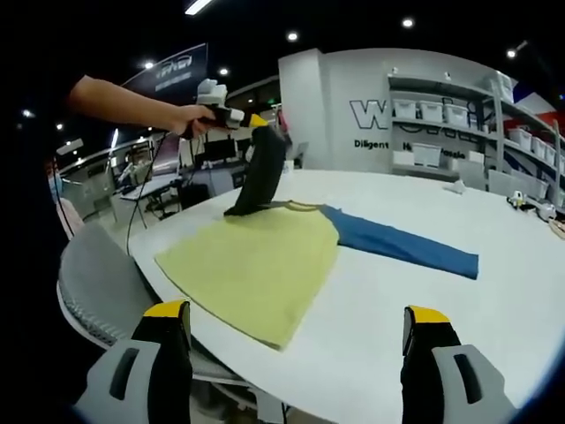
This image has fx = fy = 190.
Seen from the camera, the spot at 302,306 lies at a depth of 23.0cm.
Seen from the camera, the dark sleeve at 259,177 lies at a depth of 46.0cm.
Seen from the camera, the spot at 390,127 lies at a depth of 168.1cm.
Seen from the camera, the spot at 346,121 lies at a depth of 243.9cm.
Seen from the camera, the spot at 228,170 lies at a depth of 226.7cm.
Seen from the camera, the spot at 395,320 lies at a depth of 18.4cm.
